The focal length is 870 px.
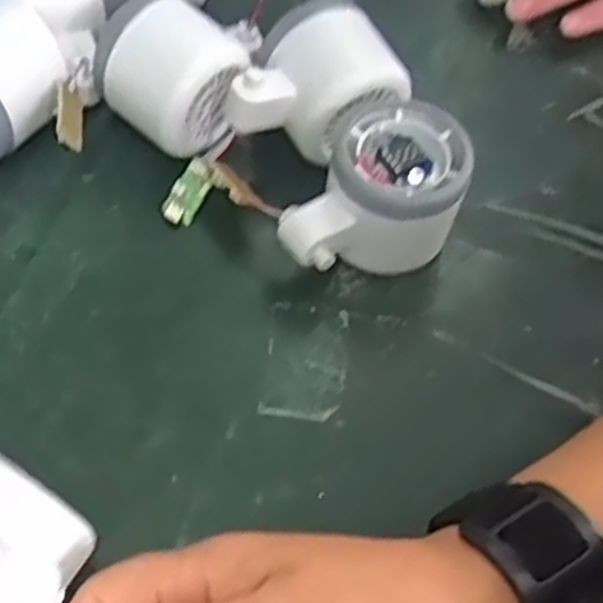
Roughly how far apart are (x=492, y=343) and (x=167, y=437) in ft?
0.486

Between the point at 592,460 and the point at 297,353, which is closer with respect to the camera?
the point at 592,460

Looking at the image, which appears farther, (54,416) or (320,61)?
(320,61)

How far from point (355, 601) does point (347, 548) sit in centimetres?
2.2

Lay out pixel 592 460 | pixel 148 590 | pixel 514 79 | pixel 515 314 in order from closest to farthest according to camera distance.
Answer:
pixel 148 590 < pixel 592 460 < pixel 515 314 < pixel 514 79

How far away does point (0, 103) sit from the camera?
0.379m

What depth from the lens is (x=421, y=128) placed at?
38.5 cm

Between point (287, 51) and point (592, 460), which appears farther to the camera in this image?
point (287, 51)

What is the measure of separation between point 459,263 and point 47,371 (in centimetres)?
19.2

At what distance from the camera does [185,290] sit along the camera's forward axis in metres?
0.389

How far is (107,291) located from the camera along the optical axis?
0.382 metres

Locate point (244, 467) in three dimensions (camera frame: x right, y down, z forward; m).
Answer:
(-0.023, 0.067, 0.343)

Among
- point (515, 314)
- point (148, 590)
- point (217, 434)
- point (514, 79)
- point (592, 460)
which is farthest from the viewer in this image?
point (514, 79)

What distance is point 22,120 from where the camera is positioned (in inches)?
15.38

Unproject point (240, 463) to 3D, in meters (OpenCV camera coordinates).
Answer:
(-0.025, 0.065, 0.343)

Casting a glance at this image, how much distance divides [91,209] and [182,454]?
13.1 centimetres

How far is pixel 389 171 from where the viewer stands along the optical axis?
373 millimetres

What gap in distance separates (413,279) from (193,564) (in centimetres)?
19.2

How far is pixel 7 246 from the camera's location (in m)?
0.392

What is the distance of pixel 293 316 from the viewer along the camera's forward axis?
0.388 metres

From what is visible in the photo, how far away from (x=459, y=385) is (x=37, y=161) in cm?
22.4

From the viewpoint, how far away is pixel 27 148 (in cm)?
41.7

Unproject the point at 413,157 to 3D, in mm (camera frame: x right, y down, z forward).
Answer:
(46, -59, 372)
